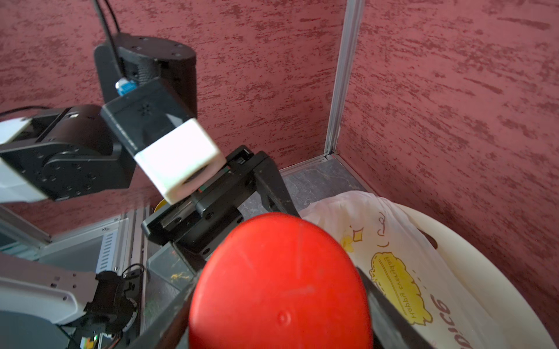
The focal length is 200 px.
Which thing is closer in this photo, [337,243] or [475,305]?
[337,243]

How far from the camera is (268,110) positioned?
2.102ft

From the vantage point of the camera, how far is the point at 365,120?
64.1 centimetres

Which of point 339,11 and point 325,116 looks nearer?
point 339,11

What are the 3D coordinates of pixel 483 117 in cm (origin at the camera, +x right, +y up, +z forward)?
(38.3, 9.1, 36.1)

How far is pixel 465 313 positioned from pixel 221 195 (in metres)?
0.302

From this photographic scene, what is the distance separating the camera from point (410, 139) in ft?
1.676

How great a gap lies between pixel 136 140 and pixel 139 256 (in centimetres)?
62.6

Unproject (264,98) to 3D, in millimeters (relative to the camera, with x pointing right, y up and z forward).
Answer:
(-35, 209, 609)

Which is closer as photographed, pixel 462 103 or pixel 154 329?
pixel 154 329

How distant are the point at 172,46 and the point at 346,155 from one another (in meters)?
0.732

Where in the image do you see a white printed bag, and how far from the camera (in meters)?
[393,256], 0.291 meters

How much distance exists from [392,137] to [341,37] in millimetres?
316

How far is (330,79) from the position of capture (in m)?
0.662

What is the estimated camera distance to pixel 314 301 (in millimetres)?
65

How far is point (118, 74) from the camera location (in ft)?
0.462

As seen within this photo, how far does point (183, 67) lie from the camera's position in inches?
6.02

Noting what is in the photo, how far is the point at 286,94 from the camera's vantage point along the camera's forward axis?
0.631 metres
